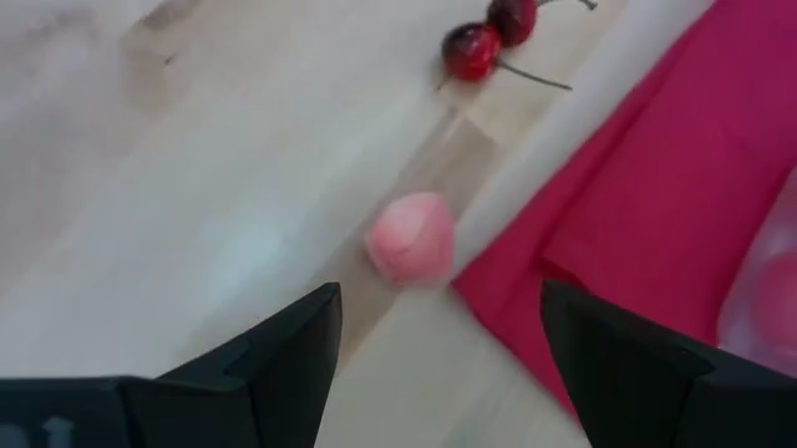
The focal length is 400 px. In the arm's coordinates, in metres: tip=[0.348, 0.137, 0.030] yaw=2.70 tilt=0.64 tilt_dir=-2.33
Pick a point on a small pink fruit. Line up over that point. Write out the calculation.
Small pink fruit: pixel (411, 239)
Where the gripper would land: (410, 305)
Error right in the picture: about -0.005 m
Error up in the picture: about 0.018 m
Picture right, in the arm's axes = (cos(yaw), sin(yaw)) = (cos(2.70), sin(2.70)) = (-0.904, 0.427)
Picture up, in the arm's axes = (-sin(yaw), cos(yaw)) = (-0.427, -0.904)
Move = error right * picture right + error up * picture up = -0.005 * (-0.904, 0.427) + 0.018 * (-0.427, -0.904) = (-0.003, -0.018) m
Target = tip + move = (0.348, 0.137) + (-0.003, -0.018) = (0.345, 0.119) m
Length of the move = sqrt((-0.003)^2 + (-0.018)^2) = 0.018 m
Lined up before the move (within 0.02 m)? 0.018 < 0.02, so yes
